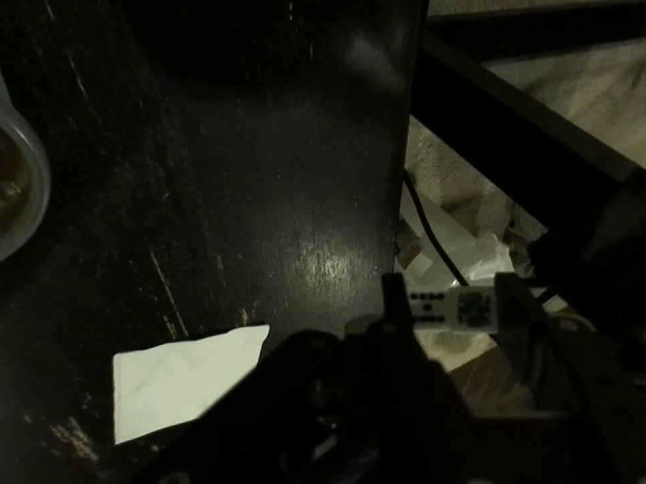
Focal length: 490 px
Query: the spot at (x=441, y=189) or the spot at (x=93, y=251) nearer to camera
Format: JSON
Result: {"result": "spot at (x=93, y=251)"}
Query: Who's farther from the camera here, the spot at (x=376, y=152) or the spot at (x=465, y=361)? Format: JSON
Result: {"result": "spot at (x=465, y=361)"}
Query: Compute the depth of the spot at (x=102, y=435) in camera coordinates. Give it in inches. Format: JSON
Result: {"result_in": 22.1}
Query: How far do you reckon the spot at (x=441, y=189) is from the spot at (x=637, y=433) (inches)? Format: JSON
Result: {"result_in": 56.5}
Query: Which is farther from the spot the photo was taken from, the spot at (x=58, y=368) or the spot at (x=637, y=433)? Format: JSON
Result: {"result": "spot at (x=58, y=368)"}
Query: What is the direct line distance between the spot at (x=93, y=251) and the spot at (x=465, y=361) (inches)? Format: JSON
Result: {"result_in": 82.1}
